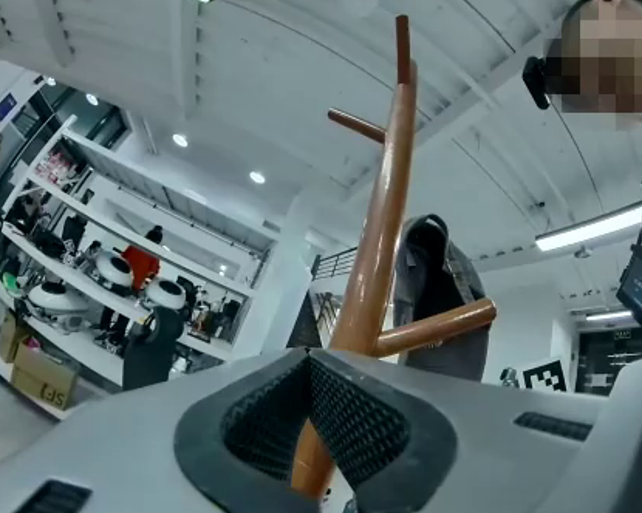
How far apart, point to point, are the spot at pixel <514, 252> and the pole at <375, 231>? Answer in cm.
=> 328 cm.
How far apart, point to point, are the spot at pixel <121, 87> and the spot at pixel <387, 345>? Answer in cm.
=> 326 cm.
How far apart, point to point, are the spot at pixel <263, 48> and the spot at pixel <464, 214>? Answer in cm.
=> 237 cm.
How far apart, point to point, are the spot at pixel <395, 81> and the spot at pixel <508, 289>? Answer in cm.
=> 364 cm.
